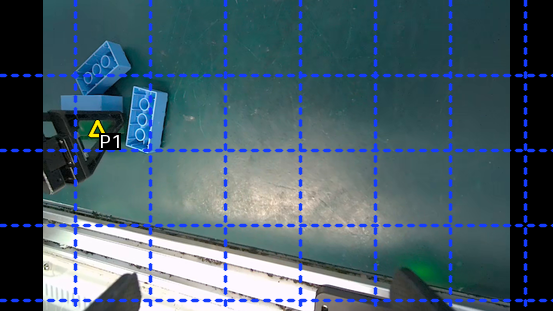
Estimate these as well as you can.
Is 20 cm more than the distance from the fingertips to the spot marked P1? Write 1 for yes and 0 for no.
0
